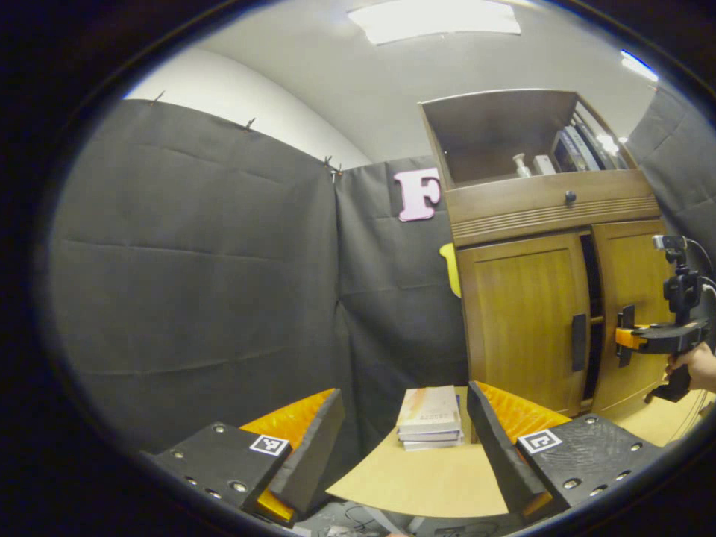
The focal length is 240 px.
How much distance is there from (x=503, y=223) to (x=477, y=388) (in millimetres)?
296

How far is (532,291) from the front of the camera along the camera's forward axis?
30.8cm

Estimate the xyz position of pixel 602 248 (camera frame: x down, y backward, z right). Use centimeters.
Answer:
(-4.1, -23.2, 38.9)

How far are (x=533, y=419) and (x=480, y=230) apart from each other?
1.043 feet

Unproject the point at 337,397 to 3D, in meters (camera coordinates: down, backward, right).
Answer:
(0.086, -0.124, -0.016)

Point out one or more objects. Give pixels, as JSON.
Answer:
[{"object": "light wooden table", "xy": [432, 481]}, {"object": "ceiling light", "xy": [435, 16]}]

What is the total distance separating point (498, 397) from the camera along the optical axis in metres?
0.092

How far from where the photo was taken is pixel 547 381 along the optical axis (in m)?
0.270

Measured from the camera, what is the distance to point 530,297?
1.017ft

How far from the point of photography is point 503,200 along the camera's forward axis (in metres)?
0.306

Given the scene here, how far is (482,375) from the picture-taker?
1.118 feet

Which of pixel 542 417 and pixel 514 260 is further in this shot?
pixel 514 260

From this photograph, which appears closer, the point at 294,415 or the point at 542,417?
the point at 542,417

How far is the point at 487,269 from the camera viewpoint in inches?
13.11

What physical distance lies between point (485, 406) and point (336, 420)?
8.3 cm

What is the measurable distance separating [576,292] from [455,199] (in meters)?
0.271

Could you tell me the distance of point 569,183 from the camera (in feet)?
0.844

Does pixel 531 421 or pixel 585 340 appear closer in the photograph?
pixel 531 421
